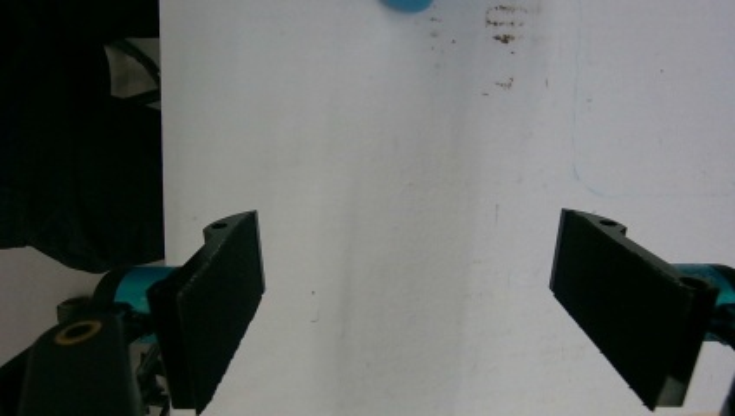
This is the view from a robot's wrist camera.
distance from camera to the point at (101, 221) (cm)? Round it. I'd estimate 34 cm.
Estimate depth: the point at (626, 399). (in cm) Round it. Depth: 32 cm.
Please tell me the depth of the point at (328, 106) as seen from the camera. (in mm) 259 mm, roughly.
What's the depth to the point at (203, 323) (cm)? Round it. Looks like 7 cm.
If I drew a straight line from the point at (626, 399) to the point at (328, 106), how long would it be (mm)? 343 mm
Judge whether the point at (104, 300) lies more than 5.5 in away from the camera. No
